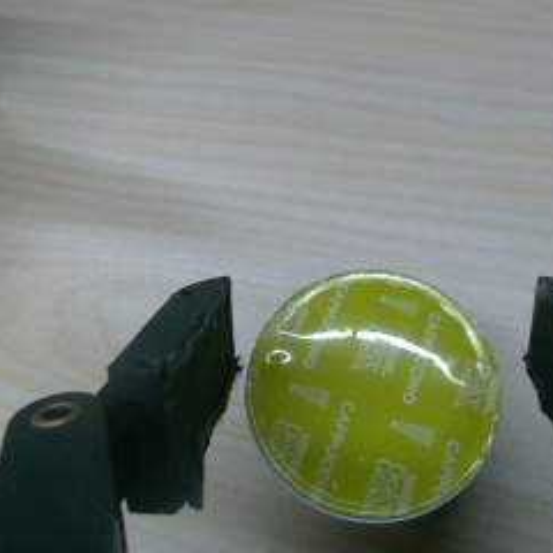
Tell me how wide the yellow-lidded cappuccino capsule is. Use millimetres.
49 mm

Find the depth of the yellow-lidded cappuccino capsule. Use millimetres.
100 mm

